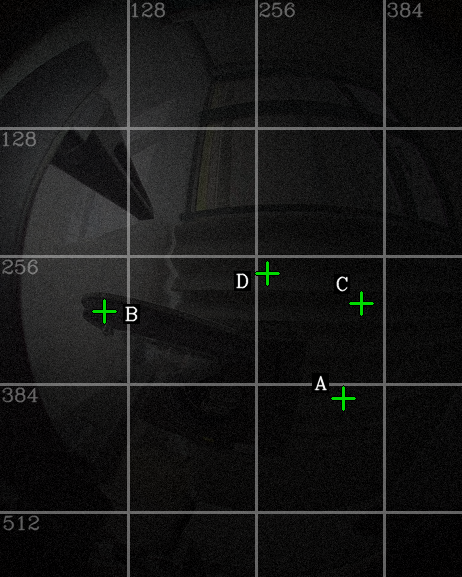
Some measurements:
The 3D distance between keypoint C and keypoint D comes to six hundred eighteen millimetres.
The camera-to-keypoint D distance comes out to nine hundred forty-six millimetres.
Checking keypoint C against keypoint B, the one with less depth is keypoint B.
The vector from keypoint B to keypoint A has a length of one thousand three hundred forty-four millimetres.
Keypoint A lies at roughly seven hundred eighty-seven millimetres from the camera.
